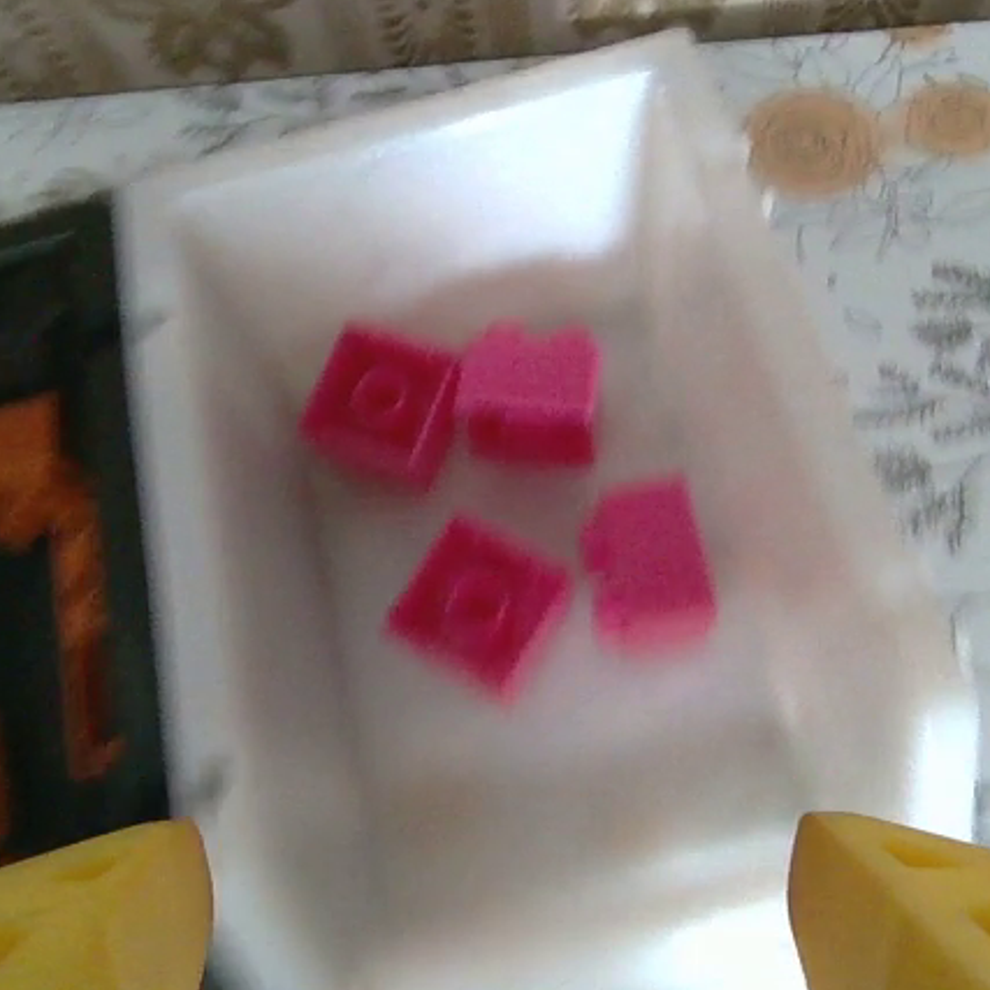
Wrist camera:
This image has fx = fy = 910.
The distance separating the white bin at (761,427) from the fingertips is 0.106 m.
